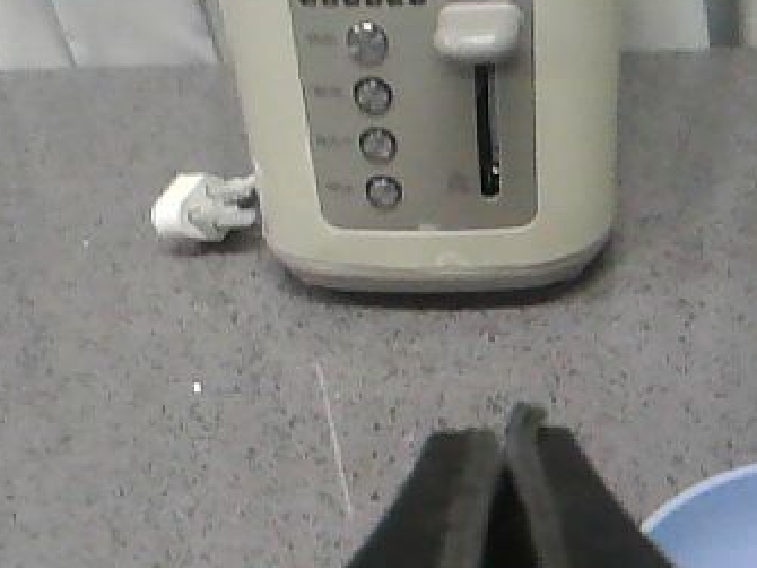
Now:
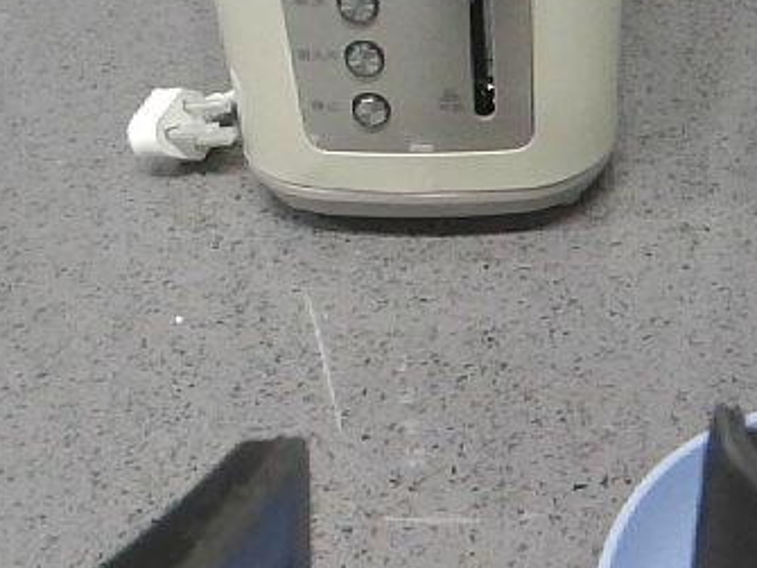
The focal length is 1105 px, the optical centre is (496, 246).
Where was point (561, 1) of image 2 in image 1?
[562, 87]
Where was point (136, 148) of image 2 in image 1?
[160, 229]
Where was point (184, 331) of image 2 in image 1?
[201, 399]
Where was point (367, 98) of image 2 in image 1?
[379, 181]
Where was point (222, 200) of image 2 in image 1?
[240, 277]
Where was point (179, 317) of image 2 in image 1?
[197, 386]
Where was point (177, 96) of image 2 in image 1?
[199, 181]
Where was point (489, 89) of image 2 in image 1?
[494, 173]
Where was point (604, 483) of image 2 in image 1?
hidden
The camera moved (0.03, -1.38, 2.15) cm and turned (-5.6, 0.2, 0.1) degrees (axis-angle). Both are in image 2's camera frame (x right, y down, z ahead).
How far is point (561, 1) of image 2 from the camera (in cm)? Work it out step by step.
Same point in image 1: (562, 87)
Lens distortion: small
With the camera's turn undone = (562, 87) rotated by (5.6, -0.2, -0.1) degrees = (559, -25)
Disparity in y = -25 - 1 = -26 px
Pixels from centre = -25 - 246 = -271 px
Depth = (focal length * move down - pixels from centre * move ahead) / disparity = (1105 * (-1.38) - (-271) * 2.15) / (-26) = (-1524.9 - (-582.65)) / (-26) = -942.25 / (-26) = 36.2 cm
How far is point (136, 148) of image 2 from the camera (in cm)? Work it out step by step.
Same point in image 1: (160, 229)
Lens distortion: small
With the camera's turn undone = (160, 229) rotated by (5.6, -0.2, -0.1) degrees = (154, 121)
Disparity in y = 121 - 148 = -27 px
Pixels from centre = 121 - 246 = -125 px
Depth = (focal length * move down - pixels from centre * move ahead) / disparity = (1105 * (-1.38) - (-125) * 2.15) / (-27) = (-1524.9 - (-268.75)) / (-27) = -1256.15 / (-27) = 46.5 cm
